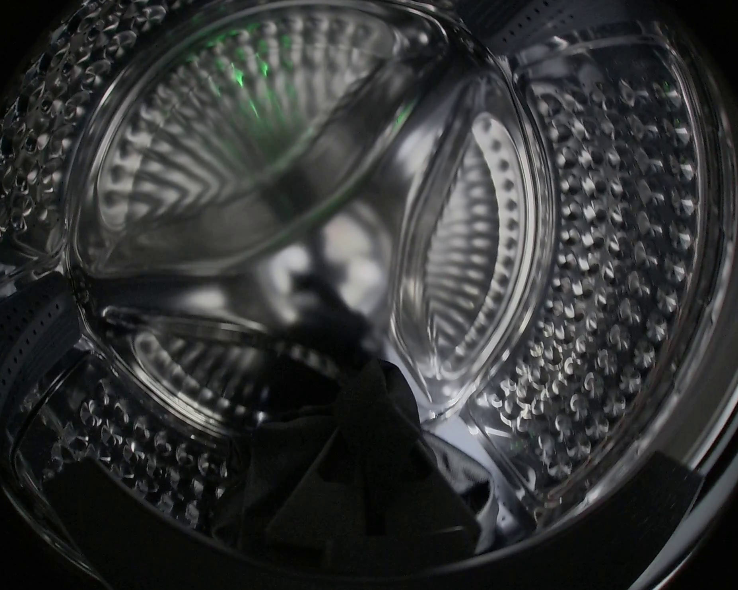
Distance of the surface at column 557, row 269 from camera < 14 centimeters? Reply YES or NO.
NO
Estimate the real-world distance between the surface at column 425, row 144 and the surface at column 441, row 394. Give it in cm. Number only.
26.5
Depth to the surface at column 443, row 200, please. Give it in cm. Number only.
14.0
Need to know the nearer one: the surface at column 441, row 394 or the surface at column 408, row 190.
surface at column 408, row 190
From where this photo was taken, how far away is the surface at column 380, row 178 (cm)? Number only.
11.3
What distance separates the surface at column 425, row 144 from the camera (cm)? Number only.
11.8
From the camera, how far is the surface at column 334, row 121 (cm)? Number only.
9.9
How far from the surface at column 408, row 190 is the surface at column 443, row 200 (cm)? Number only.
3.6
